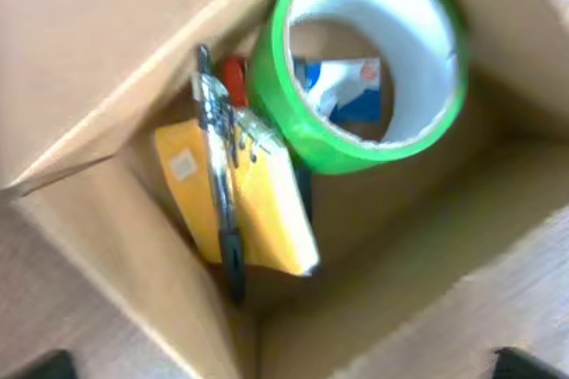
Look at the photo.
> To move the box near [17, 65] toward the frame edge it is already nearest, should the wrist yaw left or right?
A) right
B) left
A)
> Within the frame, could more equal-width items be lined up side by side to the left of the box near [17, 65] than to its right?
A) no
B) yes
A)
